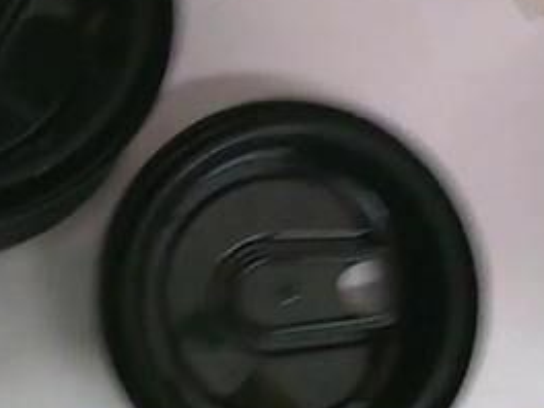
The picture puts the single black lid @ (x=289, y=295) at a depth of 20.4 centimetres.
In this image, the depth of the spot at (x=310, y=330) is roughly 20.4 centimetres.
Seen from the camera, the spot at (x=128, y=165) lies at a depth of 20.1 centimetres.
